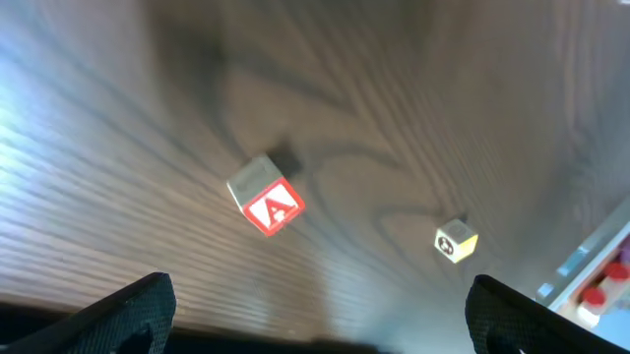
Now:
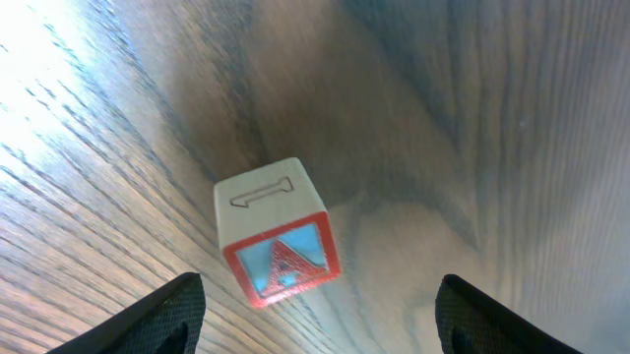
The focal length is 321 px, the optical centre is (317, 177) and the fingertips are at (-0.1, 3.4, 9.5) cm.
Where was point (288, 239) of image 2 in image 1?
[270, 196]
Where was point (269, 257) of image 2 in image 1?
[265, 207]
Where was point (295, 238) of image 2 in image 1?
[274, 194]
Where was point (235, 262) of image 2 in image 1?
[247, 213]
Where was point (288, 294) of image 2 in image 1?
[283, 225]
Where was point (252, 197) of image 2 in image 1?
[246, 181]
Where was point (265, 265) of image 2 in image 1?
[265, 212]
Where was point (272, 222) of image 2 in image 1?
[259, 191]
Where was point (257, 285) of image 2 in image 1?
[265, 224]
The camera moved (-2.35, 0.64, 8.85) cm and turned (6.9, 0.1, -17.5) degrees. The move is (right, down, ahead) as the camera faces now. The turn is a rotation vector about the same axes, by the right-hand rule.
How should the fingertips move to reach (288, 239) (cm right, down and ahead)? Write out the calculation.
Match in image 1: (270, 196)
Lens distortion: small, but there's too little parallax to triangulate reliably
Depth ≈ 8.5 cm
Right of the camera = (x - centre x) * depth / focal length = (288 - 317) * 8.5 / 321 = -0.8 cm
Down from the camera = (y - centre y) * depth / focal length = (239 - 177) * 8.5 / 321 = 1.6 cm
From the fingertips = (right, down, depth) - fingertips = (-0.8, 1.6, 8.5) - (-0.1, 3.4, 9.5) = (-0.7, -1.8, -1.0) cm
Between the fingers? no
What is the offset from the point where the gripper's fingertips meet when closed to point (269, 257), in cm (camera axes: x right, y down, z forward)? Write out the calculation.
Match in image 1: (265, 207)
Lens distortion: small
Without the rotation = (265, 207) rotated by (-6.9, -0.1, 17.5) degrees = (251, 228)
Shift in y = 228 - 257 = -29 px
Pixels from centre = 228 - 177 = 51 px
Depth = (focal length * move down - pixels from centre * move ahead) / shift = (321 * 0.64 - 51 * 8.85) / (-29) = (205.44 - 451.35) / (-29) = -245.91 / (-29) = 8.5 cm
Right of the camera = (x - centre x) * depth / focal length = (269 - 317) * 8.5 / 321 = -1.3 cm
Down from the camera = (y - centre y) * depth / focal length = (257 - 177) * 8.5 / 321 = 2.1 cm
From the fingertips = (right, down, depth) - fingertips = (-1.3, 2.1, 8.5) - (-0.1, 3.4, 9.5) = (-1.2, -1.3, -1.0) cm
Between the fingers? maybe
